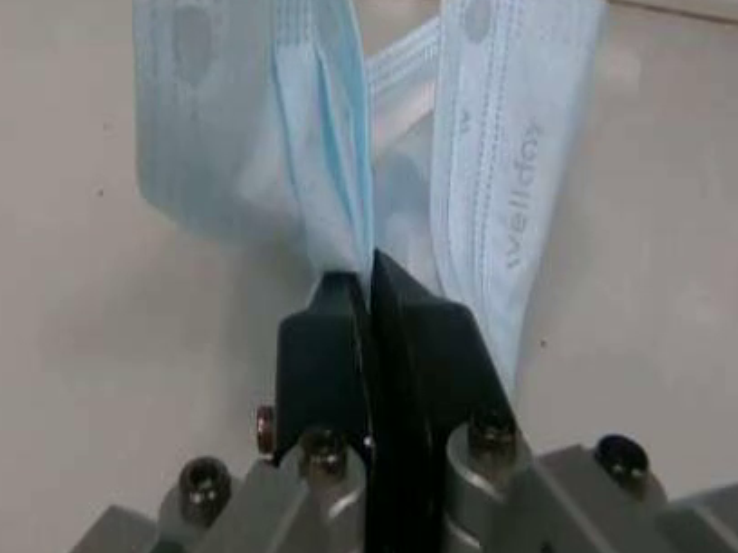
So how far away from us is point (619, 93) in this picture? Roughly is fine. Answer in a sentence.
The distance from the camera to point (619, 93) is 0.19 meters.
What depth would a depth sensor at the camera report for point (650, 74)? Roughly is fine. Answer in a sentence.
The camera is separated from point (650, 74) by 0.20 meters.
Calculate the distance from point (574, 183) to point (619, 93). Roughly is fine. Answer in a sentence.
The distance of point (574, 183) from point (619, 93) is about 0.04 meters.
